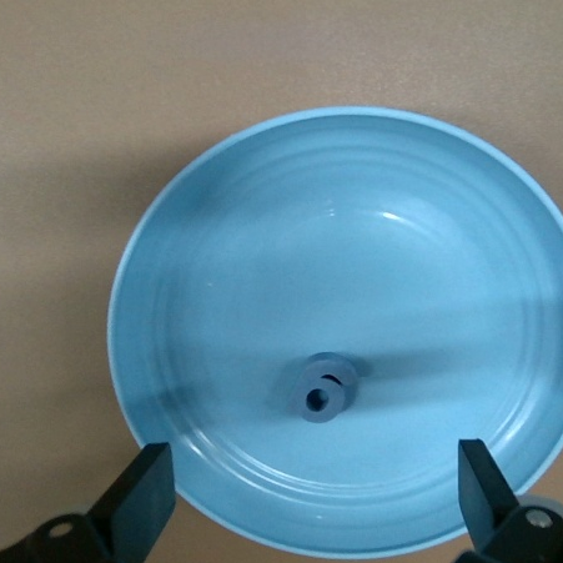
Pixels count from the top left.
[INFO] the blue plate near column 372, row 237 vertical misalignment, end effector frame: Up: 69 mm
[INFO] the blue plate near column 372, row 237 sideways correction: Right: 21 mm
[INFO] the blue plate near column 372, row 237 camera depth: 203 mm
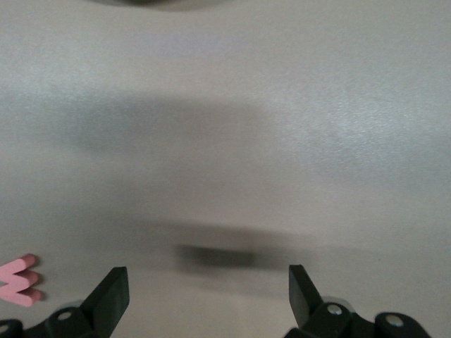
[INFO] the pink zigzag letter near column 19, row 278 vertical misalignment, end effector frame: Down: 18 mm
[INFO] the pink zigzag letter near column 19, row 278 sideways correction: Left: 133 mm
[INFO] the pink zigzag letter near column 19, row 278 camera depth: 188 mm
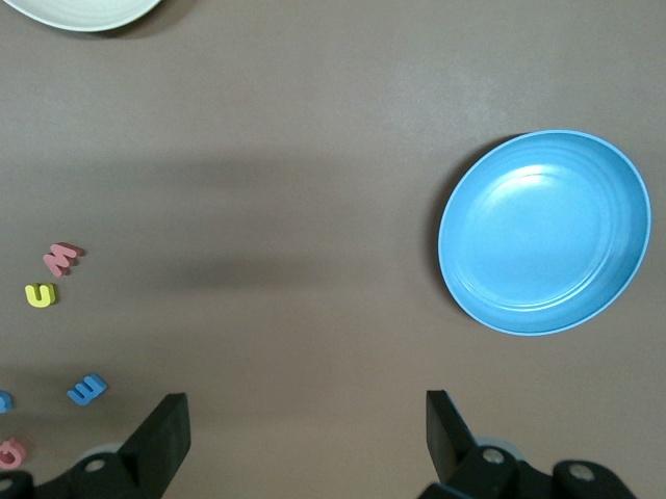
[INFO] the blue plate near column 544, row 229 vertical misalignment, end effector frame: Up: 54 mm
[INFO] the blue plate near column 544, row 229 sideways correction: Right: 218 mm
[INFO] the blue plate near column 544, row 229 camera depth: 392 mm
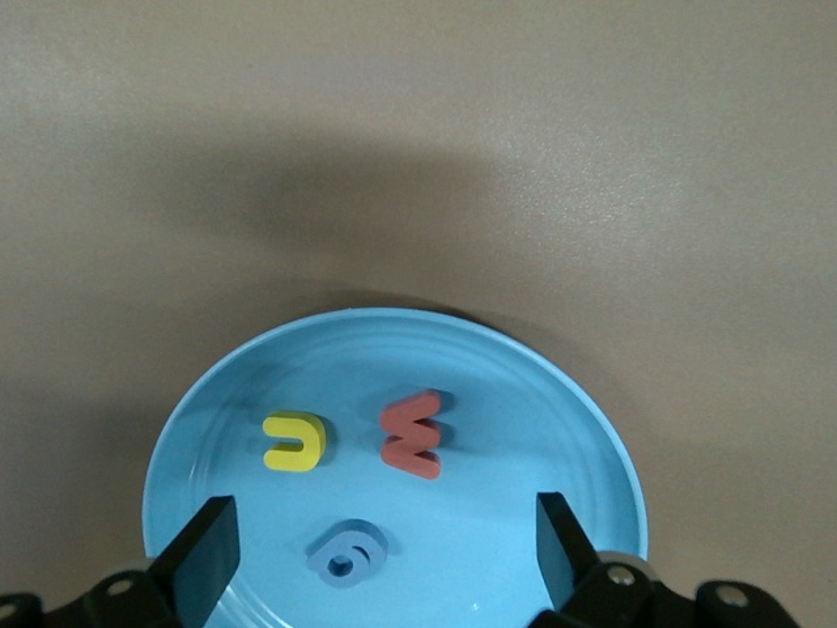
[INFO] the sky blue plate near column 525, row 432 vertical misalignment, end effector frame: Up: 9 mm
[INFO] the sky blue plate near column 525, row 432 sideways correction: Right: 53 mm
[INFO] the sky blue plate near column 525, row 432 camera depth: 203 mm
